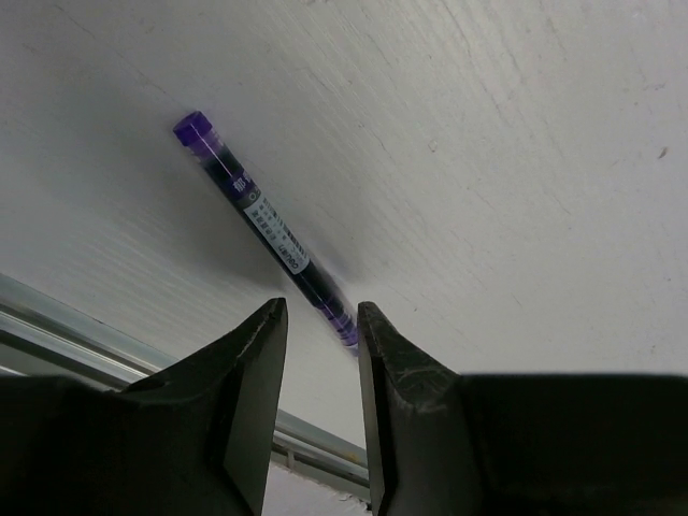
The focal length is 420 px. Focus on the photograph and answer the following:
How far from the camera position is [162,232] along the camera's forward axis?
13.7 centimetres

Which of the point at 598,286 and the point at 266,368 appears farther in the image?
the point at 598,286

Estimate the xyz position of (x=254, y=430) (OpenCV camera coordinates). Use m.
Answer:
(-0.017, 0.036, 0.089)

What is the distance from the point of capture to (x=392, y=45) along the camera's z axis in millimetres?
109

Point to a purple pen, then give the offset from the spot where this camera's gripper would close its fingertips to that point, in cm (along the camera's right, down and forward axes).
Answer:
[258, 215], offset (-1.8, -3.1, -2.1)

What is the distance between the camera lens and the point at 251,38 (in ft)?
0.343

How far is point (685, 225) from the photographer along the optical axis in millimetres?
160

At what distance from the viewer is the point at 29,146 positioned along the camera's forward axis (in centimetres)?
11.6

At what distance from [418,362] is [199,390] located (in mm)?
45

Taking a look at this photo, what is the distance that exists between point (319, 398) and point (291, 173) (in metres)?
0.121

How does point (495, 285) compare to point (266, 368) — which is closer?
point (266, 368)

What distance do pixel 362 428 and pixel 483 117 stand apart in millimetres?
95

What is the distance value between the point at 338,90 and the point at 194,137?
4.1cm

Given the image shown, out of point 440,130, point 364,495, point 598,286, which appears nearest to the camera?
point 364,495

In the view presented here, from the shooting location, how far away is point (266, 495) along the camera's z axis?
10.2 centimetres

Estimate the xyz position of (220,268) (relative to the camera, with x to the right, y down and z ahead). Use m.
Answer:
(-0.041, 0.002, 0.149)

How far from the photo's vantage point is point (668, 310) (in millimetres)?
192

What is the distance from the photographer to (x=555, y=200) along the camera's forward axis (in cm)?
14.6
